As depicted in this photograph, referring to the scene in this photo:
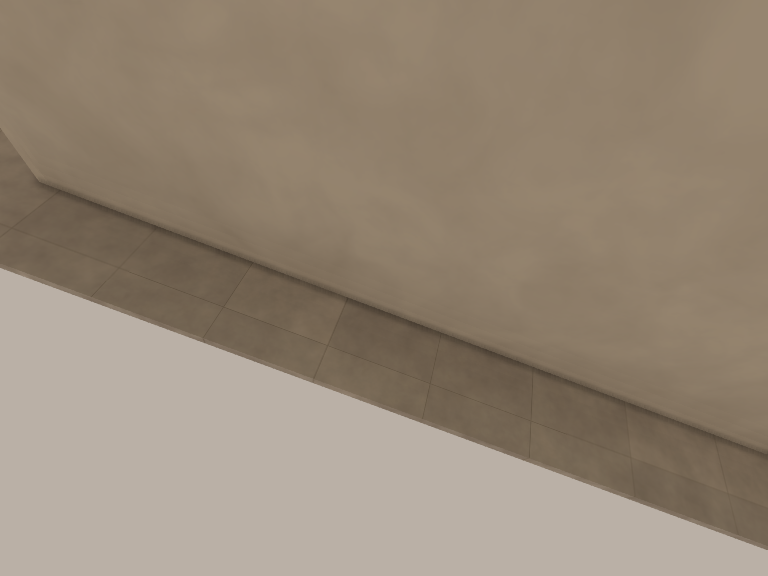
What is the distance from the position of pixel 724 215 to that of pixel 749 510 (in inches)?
57.23

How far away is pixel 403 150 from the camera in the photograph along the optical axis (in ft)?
3.20

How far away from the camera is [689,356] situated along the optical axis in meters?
1.30

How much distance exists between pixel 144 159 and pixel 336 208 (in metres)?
0.72

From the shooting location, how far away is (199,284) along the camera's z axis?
1506 millimetres

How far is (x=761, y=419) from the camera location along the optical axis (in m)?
1.48

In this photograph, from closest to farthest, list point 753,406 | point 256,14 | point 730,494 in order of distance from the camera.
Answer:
1. point 256,14
2. point 753,406
3. point 730,494

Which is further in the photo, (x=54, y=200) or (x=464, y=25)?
(x=54, y=200)

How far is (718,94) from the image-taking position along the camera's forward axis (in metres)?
0.69

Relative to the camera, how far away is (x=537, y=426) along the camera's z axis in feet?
4.92

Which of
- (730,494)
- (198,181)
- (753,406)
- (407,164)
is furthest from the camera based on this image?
(730,494)

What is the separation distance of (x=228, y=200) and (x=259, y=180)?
0.20 m

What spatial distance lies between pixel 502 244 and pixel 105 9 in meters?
1.22

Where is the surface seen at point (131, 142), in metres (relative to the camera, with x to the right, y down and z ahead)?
(-0.866, -0.499, 1.243)

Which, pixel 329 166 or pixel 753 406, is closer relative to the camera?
pixel 329 166

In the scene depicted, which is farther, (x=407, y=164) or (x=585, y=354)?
(x=585, y=354)

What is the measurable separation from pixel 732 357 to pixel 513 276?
2.636ft

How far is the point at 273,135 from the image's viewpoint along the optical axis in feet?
3.46

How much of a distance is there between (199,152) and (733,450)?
8.322 ft

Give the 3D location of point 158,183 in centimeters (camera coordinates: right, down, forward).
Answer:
(-85.5, -39.6, 137.5)

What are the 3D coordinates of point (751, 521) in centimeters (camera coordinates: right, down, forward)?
(150.5, 95.6, 148.6)

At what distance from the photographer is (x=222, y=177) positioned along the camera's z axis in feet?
4.11

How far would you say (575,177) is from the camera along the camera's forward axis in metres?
0.90
